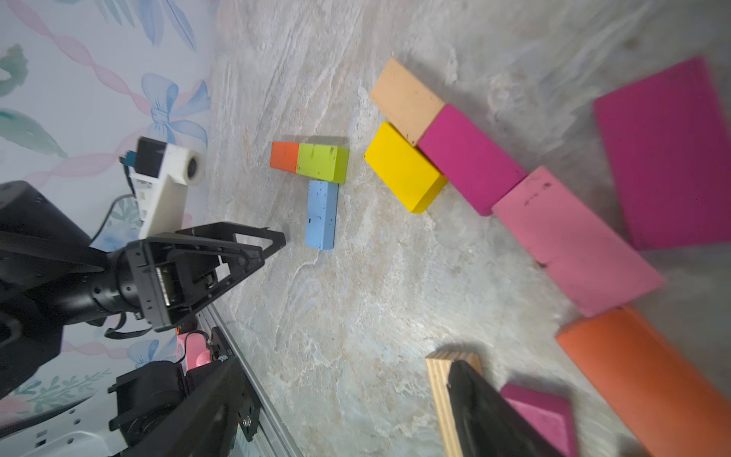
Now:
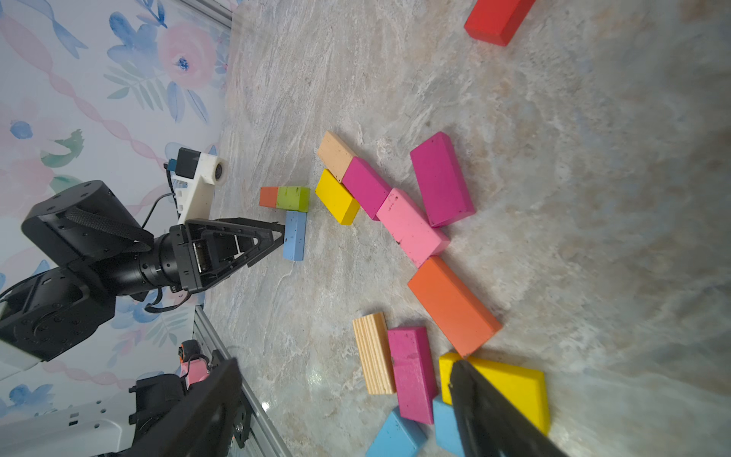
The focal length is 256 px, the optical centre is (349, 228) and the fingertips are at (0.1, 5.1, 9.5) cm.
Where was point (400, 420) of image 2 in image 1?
out of view
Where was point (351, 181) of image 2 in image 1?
[438, 145]
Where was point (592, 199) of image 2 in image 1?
out of view
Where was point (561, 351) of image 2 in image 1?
out of view
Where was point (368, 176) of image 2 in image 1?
[480, 140]
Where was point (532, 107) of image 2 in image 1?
out of view
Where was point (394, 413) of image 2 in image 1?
out of view
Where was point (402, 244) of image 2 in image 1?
[551, 269]
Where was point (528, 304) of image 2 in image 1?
out of view
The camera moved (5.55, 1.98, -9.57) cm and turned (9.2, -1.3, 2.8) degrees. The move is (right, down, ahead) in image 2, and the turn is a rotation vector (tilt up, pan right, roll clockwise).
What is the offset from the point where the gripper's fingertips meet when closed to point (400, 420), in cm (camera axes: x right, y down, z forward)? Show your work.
In image 1: out of view, so can't triangulate
Depth: about 20.2 cm
Right of the camera: about 4.1 cm
Down from the camera: about 14.1 cm
From the fingertips = (right, down, depth) - fingertips = (4.1, 14.1, 20.2) - (0.1, 5.1, 9.5) = (4.0, 9.0, 10.7) cm
Between the fingers? no
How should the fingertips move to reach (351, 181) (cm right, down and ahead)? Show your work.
In image 1: (438, 145)
Lens distortion: small
Without the rotation = (438, 145) rotated by (-9.2, 1.3, -2.8) degrees = (438, 184)
Parallax in x = 438 - 351 = 87 px
Pixels from centre = 438 - 349 = 89 px
Depth = (focal length * move right - pixels from centre * move ahead) / parallax = (256 * 5.55 - 89 * (-9.57)) / 87 = (1420.8 - (-851.73)) / 87 = 2272.53 / 87 = 26.1 cm
Right of the camera: about 0.2 cm
Down from the camera: about -4.5 cm
From the fingertips = (right, down, depth) - fingertips = (0.2, -4.5, 26.1) - (0.1, 5.1, 9.5) = (0.1, -9.6, 16.6) cm
Between the fingers? no
